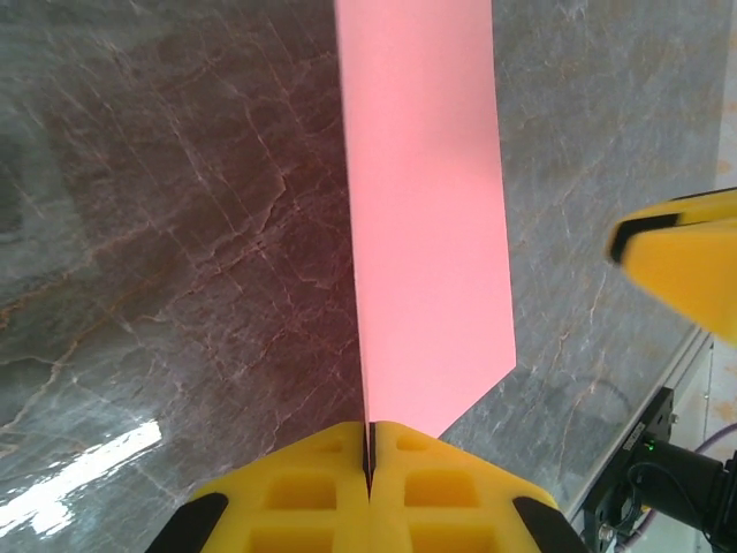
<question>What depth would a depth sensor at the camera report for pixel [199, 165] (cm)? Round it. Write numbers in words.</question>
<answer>Twelve centimetres</answer>
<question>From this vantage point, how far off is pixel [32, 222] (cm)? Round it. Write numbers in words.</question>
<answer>Ten centimetres</answer>
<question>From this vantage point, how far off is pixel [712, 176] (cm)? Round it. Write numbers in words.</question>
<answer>Fifty centimetres</answer>
